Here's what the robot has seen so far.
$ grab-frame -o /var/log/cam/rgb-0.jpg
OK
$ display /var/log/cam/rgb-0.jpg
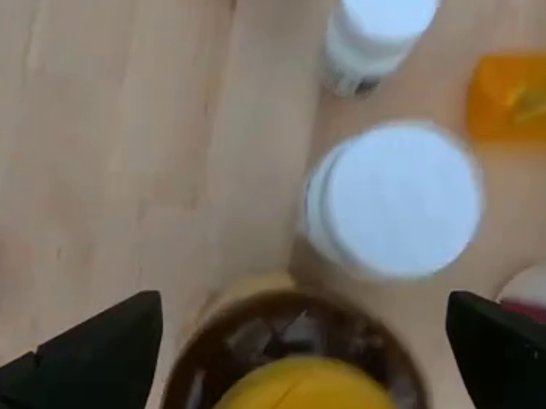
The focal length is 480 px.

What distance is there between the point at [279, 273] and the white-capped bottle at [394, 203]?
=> 0.100 m
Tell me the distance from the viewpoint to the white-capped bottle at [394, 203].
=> 0.127 m
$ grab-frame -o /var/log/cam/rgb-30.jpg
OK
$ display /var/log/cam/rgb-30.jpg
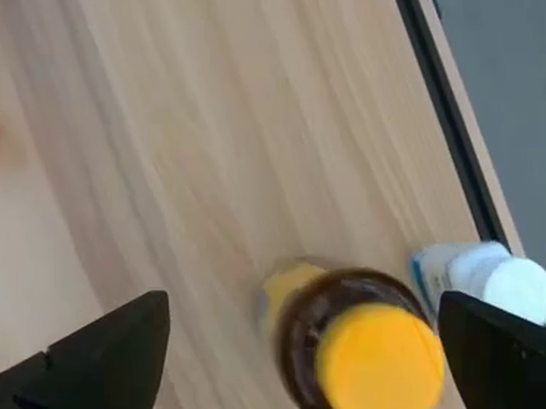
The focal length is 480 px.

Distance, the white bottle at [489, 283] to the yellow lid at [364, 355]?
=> 0.102 m
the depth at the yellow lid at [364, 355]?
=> 0.172 m
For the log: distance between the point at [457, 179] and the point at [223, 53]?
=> 0.176 m
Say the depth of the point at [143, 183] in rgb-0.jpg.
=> 0.219 m
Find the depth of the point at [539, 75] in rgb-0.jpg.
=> 0.195 m
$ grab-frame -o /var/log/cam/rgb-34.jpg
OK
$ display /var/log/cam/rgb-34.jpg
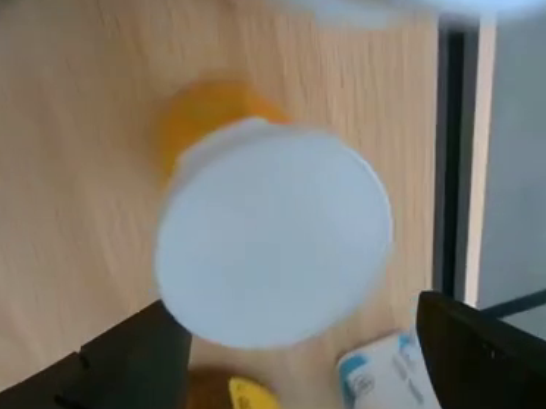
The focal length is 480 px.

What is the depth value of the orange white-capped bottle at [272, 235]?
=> 0.083 m
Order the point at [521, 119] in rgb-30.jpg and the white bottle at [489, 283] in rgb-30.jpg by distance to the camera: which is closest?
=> The white bottle at [489, 283] in rgb-30.jpg
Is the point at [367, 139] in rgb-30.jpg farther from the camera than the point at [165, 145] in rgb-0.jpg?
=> Yes
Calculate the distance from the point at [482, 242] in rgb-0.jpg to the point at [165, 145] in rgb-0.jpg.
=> 0.153 m
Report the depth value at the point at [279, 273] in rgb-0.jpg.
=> 0.217 m
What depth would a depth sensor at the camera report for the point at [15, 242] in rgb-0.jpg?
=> 0.215 m
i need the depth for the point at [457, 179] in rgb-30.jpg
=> 0.325 m
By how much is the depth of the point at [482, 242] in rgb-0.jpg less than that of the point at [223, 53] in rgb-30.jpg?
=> 0.088 m
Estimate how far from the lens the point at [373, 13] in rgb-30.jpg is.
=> 0.322 m
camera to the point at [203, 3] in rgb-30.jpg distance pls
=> 0.309 m
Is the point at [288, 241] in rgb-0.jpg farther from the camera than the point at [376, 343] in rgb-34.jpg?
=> Yes
